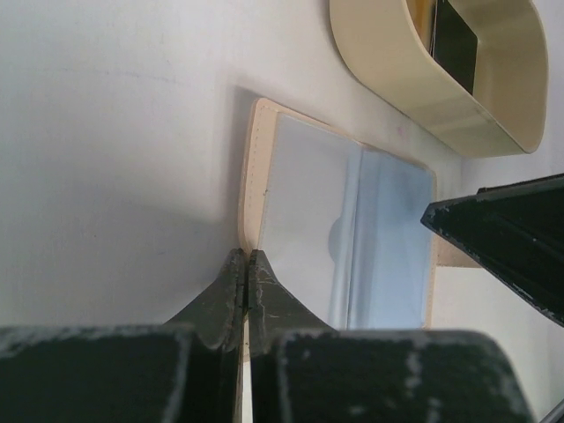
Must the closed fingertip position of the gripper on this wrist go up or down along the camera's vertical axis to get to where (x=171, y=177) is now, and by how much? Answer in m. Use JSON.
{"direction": "up", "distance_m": 0.030}

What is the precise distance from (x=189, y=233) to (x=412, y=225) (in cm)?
14.2

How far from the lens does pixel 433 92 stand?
19.3cm

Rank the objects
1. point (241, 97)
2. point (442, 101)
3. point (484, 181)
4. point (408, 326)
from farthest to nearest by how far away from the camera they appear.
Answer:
point (484, 181) → point (408, 326) → point (442, 101) → point (241, 97)

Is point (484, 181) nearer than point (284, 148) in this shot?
No

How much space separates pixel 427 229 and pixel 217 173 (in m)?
0.149

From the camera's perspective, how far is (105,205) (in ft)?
0.387

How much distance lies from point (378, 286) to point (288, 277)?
64mm

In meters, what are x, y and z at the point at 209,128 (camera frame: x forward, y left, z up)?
(0.145, 0.028, 0.032)

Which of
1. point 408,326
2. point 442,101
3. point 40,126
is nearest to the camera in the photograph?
point 40,126

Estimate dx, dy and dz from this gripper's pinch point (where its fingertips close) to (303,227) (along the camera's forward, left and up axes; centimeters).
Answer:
(2.2, -2.3, 1.1)

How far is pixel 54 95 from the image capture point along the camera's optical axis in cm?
10.9

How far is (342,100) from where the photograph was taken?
0.199 m

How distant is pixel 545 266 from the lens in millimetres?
178

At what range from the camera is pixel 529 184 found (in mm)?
182

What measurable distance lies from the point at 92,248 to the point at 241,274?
0.048m

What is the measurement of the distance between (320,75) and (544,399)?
437 millimetres

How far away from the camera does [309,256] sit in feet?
0.570

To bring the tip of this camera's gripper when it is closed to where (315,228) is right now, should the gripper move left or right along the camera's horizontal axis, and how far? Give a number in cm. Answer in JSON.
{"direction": "right", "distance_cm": 2.9}

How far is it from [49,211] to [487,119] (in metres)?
0.214

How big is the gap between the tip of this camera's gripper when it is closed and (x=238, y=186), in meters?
0.029

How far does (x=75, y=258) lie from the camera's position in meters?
0.112

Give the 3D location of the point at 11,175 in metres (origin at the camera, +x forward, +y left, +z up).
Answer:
(0.101, 0.077, 0.010)

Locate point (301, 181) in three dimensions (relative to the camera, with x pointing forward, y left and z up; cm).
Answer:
(16.9, -0.8, 1.3)

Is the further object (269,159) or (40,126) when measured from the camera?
(269,159)

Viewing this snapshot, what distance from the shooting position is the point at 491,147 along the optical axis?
0.248 meters
